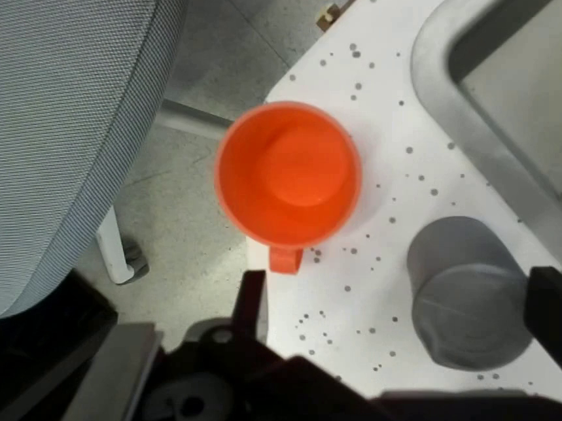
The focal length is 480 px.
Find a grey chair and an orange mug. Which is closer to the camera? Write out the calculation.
Grey chair: pixel (25, 127), depth ~ 35.1 cm
Orange mug: pixel (286, 173), depth ~ 22.6 cm
Comparison: 22.6 < 35.1
Closer: orange mug
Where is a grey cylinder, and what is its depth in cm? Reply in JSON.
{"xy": [468, 310], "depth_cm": 16.3}
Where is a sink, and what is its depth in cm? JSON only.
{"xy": [492, 136], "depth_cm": 20.4}
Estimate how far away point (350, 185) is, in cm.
20.0
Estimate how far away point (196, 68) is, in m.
0.774
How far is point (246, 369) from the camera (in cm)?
9.8
